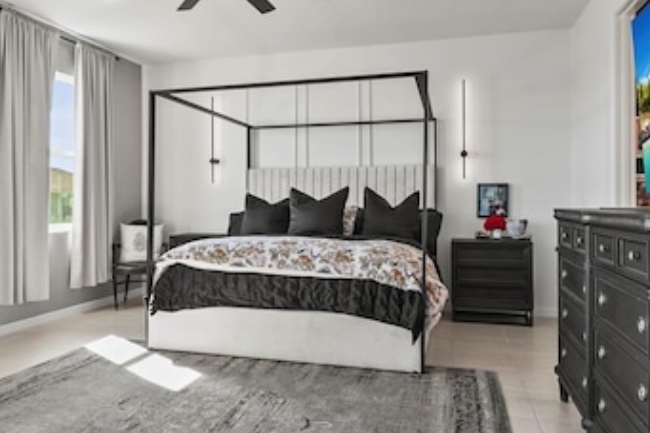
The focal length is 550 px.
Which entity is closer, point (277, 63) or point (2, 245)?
point (2, 245)

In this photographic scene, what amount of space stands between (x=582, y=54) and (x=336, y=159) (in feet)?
7.93

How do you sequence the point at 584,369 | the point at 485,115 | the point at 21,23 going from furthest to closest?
the point at 485,115, the point at 21,23, the point at 584,369

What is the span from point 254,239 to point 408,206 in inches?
67.1

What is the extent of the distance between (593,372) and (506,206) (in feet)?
10.8

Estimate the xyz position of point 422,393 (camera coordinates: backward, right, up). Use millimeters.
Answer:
(-3194, 524, -975)

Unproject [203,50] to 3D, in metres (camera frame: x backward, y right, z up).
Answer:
(-5.75, -1.32, 1.78)

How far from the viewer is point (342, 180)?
18.7 feet

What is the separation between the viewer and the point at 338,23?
496 centimetres

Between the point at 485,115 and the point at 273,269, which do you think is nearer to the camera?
the point at 273,269

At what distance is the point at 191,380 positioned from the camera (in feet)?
10.9

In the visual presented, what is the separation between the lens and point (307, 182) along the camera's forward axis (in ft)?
18.9

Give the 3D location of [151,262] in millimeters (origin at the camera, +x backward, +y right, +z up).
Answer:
(-4105, -1317, -338)

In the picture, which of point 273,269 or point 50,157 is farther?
point 50,157

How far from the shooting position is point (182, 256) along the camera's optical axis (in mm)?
3904

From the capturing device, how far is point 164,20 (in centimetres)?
470

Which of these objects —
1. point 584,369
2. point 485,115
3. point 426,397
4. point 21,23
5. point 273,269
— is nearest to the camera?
point 584,369

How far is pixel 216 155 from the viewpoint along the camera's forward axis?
6.15 m

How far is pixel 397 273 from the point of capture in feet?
11.6

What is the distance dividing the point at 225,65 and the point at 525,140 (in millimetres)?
3236

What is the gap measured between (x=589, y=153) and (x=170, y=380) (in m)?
3.59

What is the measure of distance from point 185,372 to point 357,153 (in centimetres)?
306

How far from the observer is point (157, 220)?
6.28 metres
